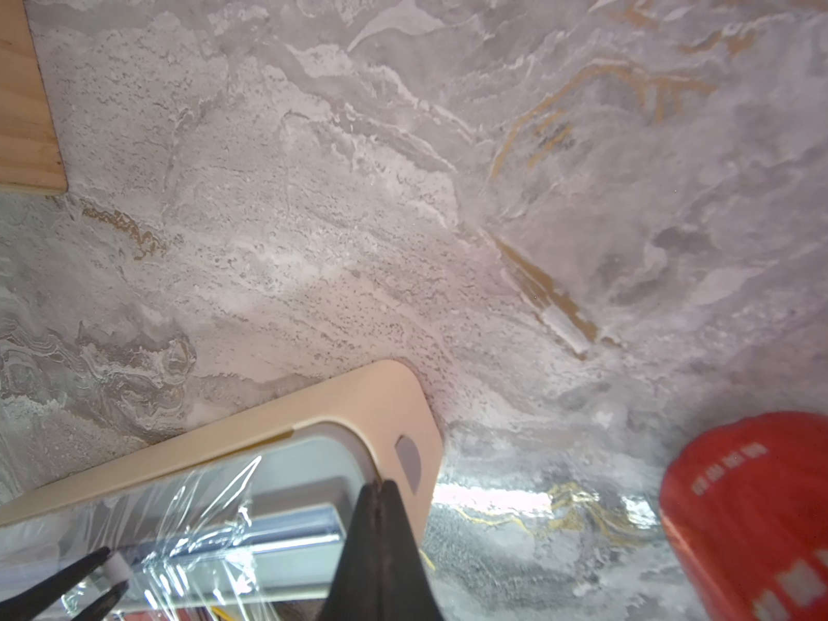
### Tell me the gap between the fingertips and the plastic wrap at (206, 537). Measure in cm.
6.5 cm.

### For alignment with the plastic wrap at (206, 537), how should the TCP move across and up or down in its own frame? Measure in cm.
5.7 cm to the left and 3.0 cm down.

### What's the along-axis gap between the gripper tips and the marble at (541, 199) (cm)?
6.7 cm.

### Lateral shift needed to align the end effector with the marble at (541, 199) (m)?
0.059 m to the right.

